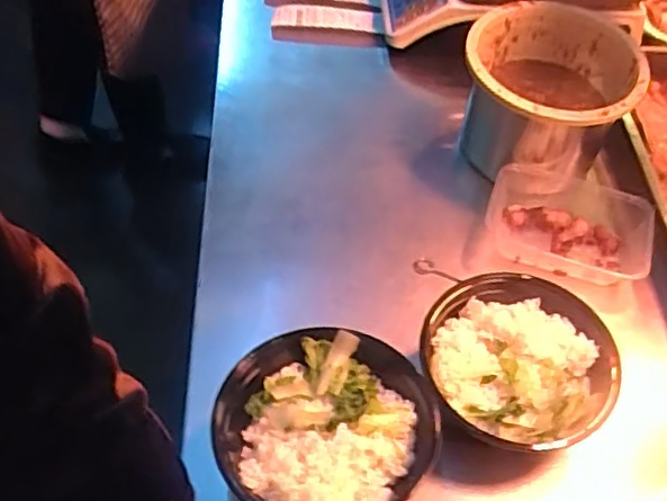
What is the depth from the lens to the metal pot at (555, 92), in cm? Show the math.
Opposite edges: (469, 71), (650, 71)
True size across the view ≈ 20.0 cm
Size in the image = 650 - 469 = 181 px
Focal length ≈ 680 px
Distance from the camera = focal length × true size / size in the image = 680 × 20.0 / 181 = 75.1 cm
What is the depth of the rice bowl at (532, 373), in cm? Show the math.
Opposite edges: (420, 362), (620, 362)
True size across the view ≈ 17.3 cm
Size in the image = 620 - 420 = 200 px
Distance from the camera = focal length × true size / size in the image = 680 × 17.3 / 200 = 58.8 cm
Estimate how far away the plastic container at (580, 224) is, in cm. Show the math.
Opposite edges: (487, 205), (653, 249)
True size across the view ≈ 17.9 cm
Size in the image = √((653 - 487)² + (249 - 205)²) = 172 px
Distance from the camera = focal length × true size / size in the image = 680 × 17.9 / 172 = 70.8 cm
